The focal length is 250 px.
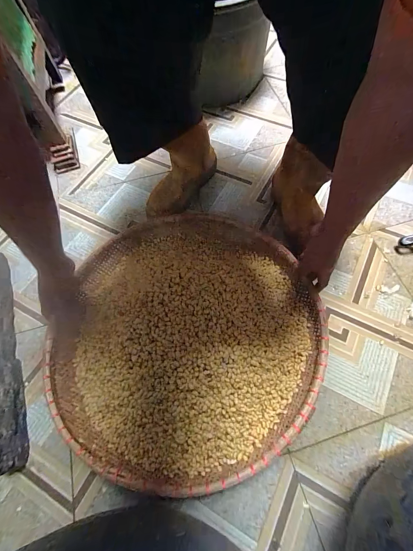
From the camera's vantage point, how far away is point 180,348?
16.41 inches

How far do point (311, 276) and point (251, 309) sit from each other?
0.16 metres

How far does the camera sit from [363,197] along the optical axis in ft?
1.14

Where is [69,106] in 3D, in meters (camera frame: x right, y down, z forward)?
(-0.500, -0.620, 0.985)

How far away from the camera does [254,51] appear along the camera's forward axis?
835mm

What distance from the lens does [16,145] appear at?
35.6 cm

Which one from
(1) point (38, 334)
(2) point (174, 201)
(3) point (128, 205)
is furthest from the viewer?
(3) point (128, 205)

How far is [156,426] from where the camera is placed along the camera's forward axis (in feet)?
1.37

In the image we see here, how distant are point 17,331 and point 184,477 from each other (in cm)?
49.1

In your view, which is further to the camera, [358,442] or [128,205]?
[128,205]

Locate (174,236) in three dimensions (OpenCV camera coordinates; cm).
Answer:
(-7.7, -9.6, 64.0)

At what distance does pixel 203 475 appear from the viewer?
0.41 meters

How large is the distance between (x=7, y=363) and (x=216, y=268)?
0.48 metres

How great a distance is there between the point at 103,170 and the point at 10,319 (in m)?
0.51

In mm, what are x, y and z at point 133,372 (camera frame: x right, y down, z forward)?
(-121, 164, 422)

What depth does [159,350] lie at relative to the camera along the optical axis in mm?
419

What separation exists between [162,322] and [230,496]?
0.34 meters

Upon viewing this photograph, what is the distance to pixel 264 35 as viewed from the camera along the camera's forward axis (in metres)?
0.82

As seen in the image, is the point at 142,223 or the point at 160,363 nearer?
the point at 160,363

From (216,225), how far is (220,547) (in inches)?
24.42

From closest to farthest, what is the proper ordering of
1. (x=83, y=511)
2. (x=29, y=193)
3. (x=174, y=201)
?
(x=29, y=193) → (x=83, y=511) → (x=174, y=201)

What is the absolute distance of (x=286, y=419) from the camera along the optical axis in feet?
1.46

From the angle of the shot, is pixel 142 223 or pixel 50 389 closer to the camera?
pixel 50 389
